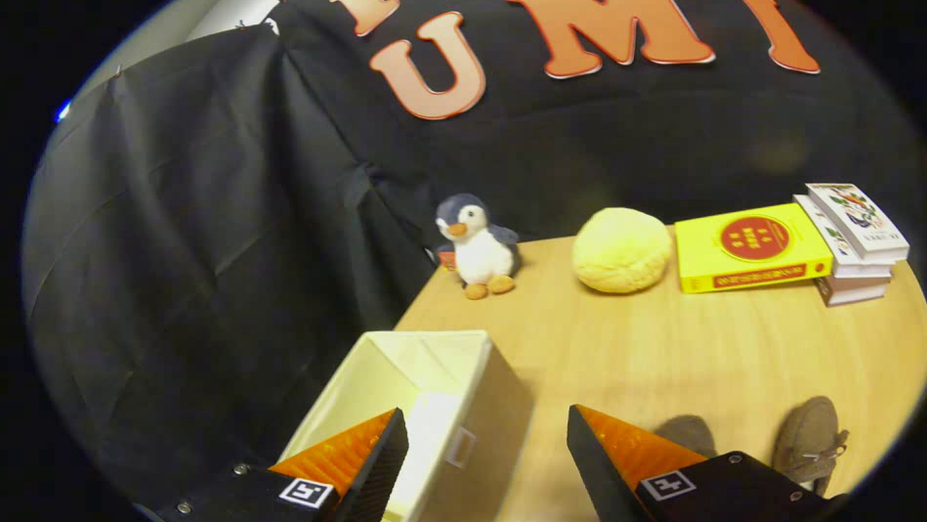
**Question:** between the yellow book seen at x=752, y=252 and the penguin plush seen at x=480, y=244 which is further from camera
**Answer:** the penguin plush

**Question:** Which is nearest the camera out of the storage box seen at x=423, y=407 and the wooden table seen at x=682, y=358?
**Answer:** the wooden table

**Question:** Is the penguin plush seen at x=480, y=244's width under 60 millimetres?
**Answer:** no

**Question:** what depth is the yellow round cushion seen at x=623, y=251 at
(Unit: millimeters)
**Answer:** approx. 455 millimetres

